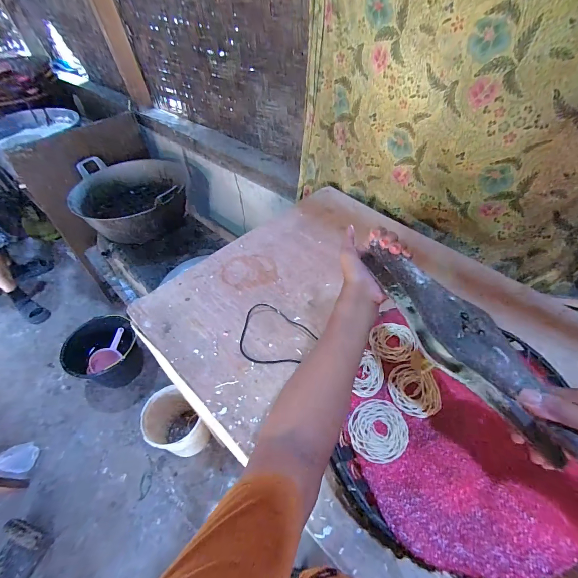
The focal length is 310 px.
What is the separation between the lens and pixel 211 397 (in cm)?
54.0

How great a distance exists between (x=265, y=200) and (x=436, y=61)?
2.533 feet

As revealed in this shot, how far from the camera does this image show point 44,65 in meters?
1.841

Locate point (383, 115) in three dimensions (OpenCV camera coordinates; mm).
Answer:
(231, -423, 755)

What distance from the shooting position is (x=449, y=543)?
13.46 inches

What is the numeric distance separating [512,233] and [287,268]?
52.1 cm

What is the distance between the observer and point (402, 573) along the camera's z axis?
39.1 centimetres

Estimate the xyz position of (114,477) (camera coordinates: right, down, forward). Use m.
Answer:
(-0.759, 0.818, 1.344)

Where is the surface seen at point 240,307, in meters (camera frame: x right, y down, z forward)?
(-0.103, 0.039, 0.660)

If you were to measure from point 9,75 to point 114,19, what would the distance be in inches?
23.06

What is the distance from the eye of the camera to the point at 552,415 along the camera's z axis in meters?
0.278

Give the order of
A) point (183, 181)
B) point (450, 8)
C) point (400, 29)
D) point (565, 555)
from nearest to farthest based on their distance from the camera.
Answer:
point (565, 555)
point (450, 8)
point (400, 29)
point (183, 181)

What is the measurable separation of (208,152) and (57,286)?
1.691 meters

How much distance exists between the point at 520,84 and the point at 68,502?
77.59 inches

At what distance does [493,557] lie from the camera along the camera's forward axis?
1.074ft

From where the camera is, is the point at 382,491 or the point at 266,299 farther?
the point at 266,299

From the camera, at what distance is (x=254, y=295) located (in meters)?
0.675

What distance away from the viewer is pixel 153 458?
1366 millimetres

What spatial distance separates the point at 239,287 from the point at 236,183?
83.9cm

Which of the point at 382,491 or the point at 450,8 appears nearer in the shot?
the point at 382,491

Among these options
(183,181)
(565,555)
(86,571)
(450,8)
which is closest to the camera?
(565,555)

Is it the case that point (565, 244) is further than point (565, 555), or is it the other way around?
point (565, 244)

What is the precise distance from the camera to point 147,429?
48.57 inches
